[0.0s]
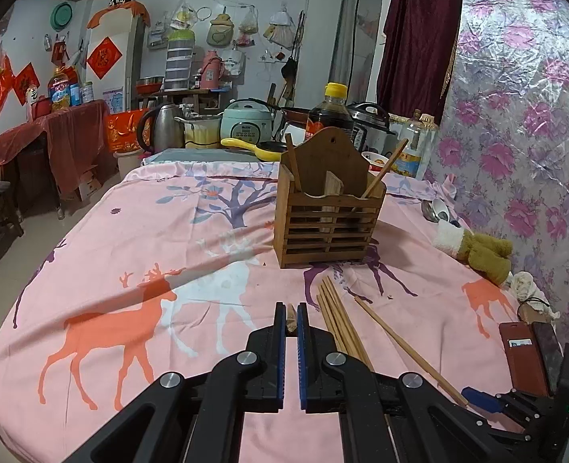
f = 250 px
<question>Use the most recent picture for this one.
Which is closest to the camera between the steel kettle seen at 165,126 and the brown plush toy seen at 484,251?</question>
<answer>brown plush toy</answer>
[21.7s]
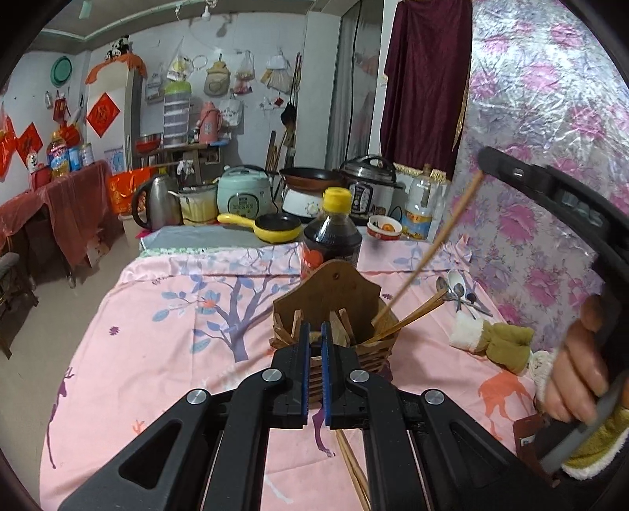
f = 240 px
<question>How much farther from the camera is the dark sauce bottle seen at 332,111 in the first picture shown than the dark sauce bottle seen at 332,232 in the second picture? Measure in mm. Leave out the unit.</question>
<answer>55</answer>
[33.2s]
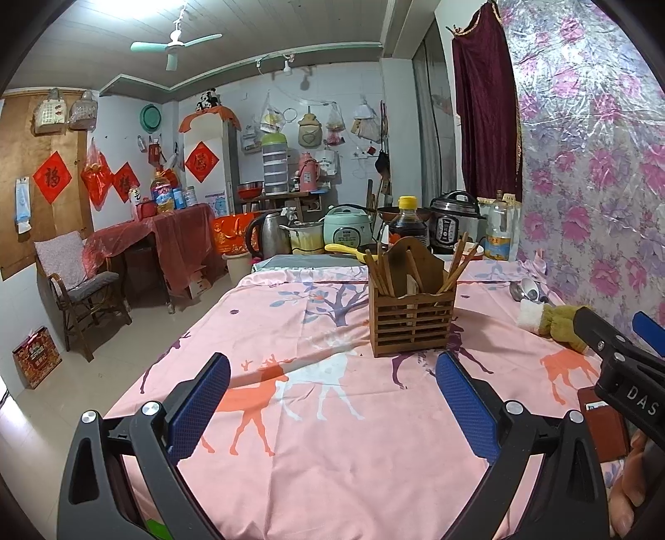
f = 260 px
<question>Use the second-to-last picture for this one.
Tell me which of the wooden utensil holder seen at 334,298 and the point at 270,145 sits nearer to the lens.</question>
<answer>wooden utensil holder seen at 334,298</answer>
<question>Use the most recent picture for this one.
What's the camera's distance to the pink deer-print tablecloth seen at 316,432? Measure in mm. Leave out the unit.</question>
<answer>295</answer>
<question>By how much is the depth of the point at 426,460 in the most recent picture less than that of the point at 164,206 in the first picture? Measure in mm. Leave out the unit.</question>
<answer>230</answer>
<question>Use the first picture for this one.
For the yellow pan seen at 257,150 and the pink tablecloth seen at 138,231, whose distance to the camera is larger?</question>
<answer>yellow pan</answer>
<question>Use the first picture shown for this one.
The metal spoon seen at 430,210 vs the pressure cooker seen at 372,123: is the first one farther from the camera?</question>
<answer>No</answer>
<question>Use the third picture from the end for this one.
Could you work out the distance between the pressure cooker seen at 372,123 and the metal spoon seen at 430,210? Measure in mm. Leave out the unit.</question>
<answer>543</answer>
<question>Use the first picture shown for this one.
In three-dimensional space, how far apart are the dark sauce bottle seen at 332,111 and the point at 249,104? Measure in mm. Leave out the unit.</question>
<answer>730</answer>
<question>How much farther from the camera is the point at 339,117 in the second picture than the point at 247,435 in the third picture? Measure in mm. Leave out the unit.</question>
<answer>1661</answer>
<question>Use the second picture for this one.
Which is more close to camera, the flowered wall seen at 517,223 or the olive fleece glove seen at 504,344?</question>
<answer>olive fleece glove</answer>
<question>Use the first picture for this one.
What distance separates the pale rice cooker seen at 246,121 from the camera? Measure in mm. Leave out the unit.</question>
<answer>886</answer>
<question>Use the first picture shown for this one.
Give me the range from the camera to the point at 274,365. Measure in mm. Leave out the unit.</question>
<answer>74</answer>
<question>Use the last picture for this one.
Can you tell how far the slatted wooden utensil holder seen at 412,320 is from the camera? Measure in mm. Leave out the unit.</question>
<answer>417</answer>
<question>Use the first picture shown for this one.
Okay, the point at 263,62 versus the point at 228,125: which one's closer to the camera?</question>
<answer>point at 228,125</answer>
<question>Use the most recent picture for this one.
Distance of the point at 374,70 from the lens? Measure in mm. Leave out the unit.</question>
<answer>1963</answer>
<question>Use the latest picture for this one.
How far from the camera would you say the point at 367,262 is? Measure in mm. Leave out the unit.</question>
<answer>354</answer>
